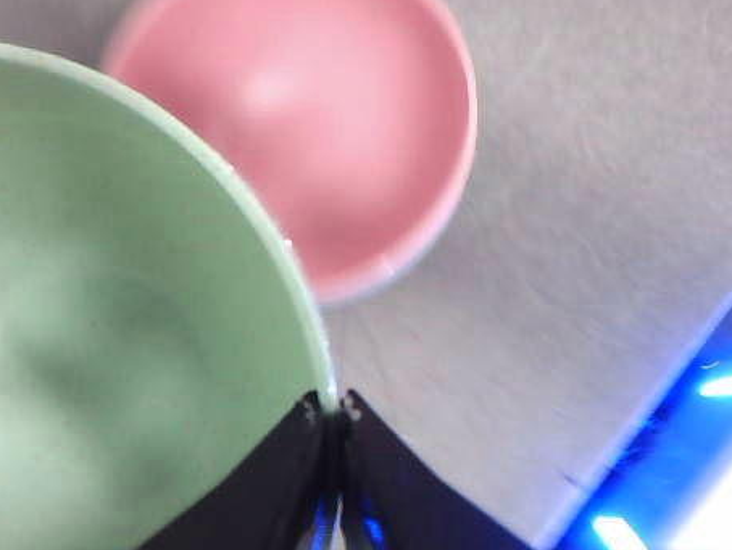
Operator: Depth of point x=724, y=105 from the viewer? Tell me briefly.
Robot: Its depth is about 0.363 m.
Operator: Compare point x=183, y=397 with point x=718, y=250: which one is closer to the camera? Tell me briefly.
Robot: Pretty sure it's point x=183, y=397.
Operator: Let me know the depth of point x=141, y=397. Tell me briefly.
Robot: Estimated at 0.180 m.
